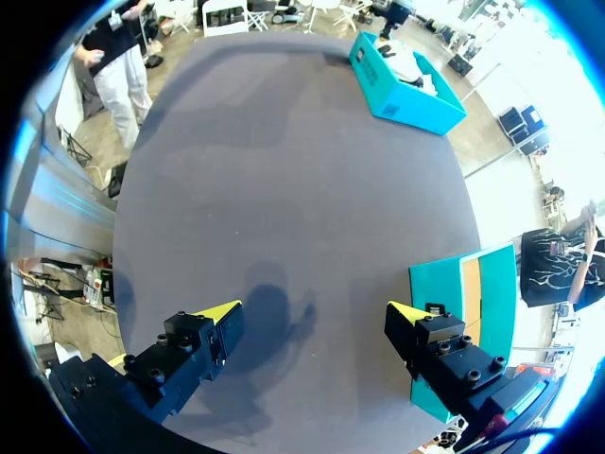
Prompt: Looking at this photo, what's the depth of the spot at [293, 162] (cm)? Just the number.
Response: 38.5

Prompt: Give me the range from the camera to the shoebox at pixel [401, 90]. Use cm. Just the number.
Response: 36.2

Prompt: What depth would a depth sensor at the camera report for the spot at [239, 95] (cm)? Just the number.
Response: 39.6

